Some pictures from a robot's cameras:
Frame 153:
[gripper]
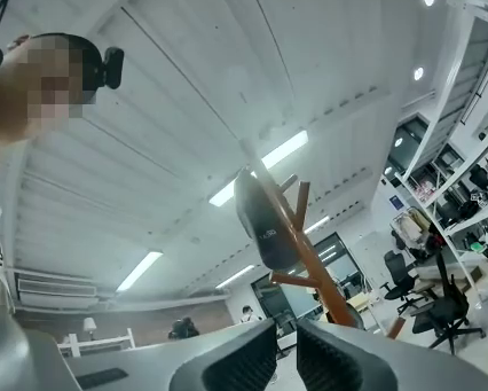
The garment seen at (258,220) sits 0.37 metres from the camera.
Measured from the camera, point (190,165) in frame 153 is 1.90 metres away.
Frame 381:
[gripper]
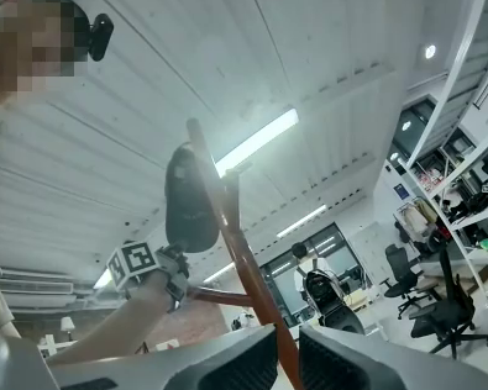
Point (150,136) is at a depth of 1.65 metres.
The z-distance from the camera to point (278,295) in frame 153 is 4.53 metres.
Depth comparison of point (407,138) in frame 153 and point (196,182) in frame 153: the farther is point (407,138) in frame 153.
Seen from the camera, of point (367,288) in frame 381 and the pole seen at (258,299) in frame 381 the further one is point (367,288) in frame 381.
